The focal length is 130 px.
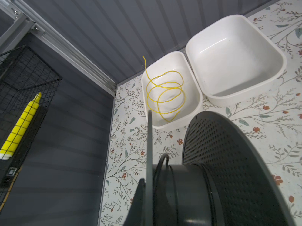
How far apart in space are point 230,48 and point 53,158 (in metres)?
0.623

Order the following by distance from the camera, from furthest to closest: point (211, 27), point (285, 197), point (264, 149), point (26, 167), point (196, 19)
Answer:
point (196, 19) > point (211, 27) > point (26, 167) > point (264, 149) > point (285, 197)

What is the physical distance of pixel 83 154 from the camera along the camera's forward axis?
0.463 metres

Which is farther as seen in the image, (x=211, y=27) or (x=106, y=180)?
(x=106, y=180)

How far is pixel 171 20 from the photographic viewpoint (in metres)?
0.454

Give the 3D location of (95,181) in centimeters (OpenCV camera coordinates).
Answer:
(-21.0, 24.0, 47.1)

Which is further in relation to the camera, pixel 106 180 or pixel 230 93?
pixel 106 180

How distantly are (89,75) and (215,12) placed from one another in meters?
0.549

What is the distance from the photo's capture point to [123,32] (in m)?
0.480

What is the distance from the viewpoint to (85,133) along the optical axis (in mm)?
491

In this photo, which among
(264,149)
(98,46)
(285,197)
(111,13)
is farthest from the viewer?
(98,46)

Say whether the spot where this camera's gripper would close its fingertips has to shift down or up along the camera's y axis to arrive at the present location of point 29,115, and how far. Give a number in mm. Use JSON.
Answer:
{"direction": "up", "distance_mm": 46}

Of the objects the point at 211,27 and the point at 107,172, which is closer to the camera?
the point at 211,27

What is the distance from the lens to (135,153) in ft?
1.385

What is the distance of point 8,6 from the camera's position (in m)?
0.369

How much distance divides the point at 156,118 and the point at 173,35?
318 mm

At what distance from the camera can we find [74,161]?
42.8 centimetres

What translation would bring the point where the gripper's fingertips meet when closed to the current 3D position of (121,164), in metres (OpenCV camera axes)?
(-0.100, 0.115, 0.338)

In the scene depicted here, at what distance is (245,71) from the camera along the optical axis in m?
0.343

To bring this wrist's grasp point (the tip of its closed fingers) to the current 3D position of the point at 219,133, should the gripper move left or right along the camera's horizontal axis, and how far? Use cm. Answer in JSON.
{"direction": "right", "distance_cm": 6.2}

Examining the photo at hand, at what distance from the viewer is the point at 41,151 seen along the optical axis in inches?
13.93

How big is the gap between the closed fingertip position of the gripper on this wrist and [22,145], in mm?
249

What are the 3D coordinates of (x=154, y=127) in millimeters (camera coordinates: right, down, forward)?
(9, 36, 346)

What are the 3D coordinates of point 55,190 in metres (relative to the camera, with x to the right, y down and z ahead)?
(-0.275, 0.209, 0.360)

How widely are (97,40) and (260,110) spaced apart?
1.865 ft

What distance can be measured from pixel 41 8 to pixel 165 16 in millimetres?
405

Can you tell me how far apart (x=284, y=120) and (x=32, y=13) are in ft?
2.447
